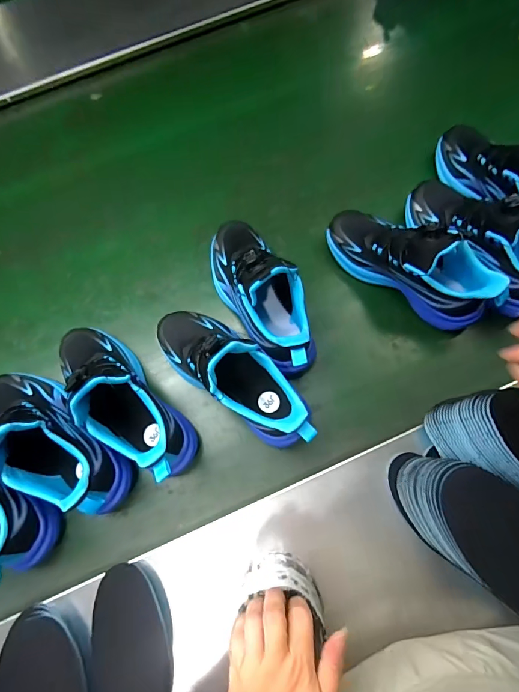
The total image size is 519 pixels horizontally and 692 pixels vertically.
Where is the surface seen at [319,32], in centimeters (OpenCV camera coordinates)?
(12.2, -64.0, 76.9)

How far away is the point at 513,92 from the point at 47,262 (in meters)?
0.869

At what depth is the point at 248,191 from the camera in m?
0.612

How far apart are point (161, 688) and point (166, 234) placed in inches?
22.15

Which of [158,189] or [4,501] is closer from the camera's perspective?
[4,501]

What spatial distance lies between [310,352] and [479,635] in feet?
1.133

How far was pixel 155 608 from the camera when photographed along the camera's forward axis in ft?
1.362

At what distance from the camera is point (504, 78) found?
2.265 feet

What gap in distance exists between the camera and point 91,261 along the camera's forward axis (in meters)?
0.583

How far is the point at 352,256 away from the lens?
0.533 metres

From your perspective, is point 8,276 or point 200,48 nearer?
point 8,276

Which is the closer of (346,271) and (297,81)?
(346,271)

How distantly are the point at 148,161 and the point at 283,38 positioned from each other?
1.355 ft

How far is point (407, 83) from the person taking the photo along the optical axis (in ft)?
2.416

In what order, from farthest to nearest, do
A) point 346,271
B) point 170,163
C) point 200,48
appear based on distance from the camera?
point 200,48 > point 170,163 > point 346,271

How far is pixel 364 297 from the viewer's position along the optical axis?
0.566 meters

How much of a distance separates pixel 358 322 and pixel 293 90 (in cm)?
54.6

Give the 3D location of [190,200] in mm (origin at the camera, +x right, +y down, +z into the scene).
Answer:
(-110, -231, 601)

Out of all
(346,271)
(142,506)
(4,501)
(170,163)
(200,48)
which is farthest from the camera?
(200,48)

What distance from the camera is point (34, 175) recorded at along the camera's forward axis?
0.660 metres

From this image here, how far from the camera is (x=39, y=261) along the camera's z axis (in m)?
0.594

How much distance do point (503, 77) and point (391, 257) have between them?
0.515 metres

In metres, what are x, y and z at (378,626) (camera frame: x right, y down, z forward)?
(0.130, 0.305, 0.410)
